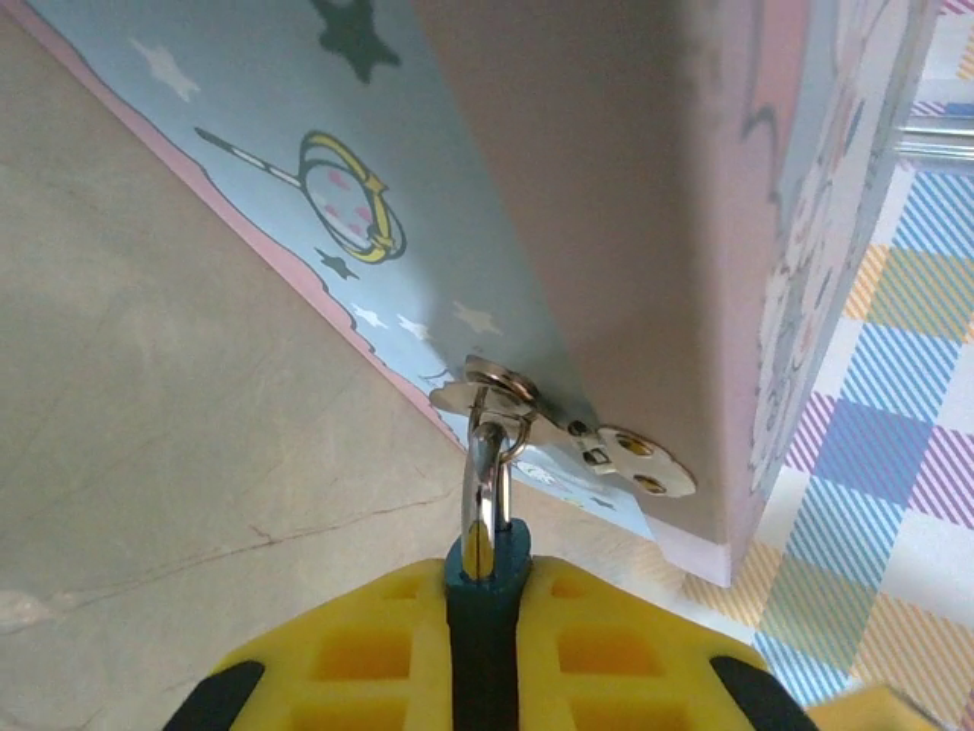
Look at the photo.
Please find the distance between the metal hasp at (518,399) and the gripper's fingertips. [millimetres] Format: JSON
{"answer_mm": 34}
Determine the lateral and vertical displacement of the end effector required to align it with the thin shackle at (484,457) in the gripper's own frame. [millimetres] Format: JSON Count right and up as positive.
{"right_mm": 0, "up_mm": 27}
What side-to-side motion aligns the claw with the padlock at (507,545), in millimetres? Format: JSON Use signs: + is right.
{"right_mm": 3}
Before approaching the tin at (609,183), how far must I move horizontally and vertically to be lined up, in millimetres? Format: JSON Use signs: + is right and up.
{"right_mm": 8, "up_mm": 66}
What is the distance between the camera and the padlock at (507,545), in millimetres? Format: JSON
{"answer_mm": 79}
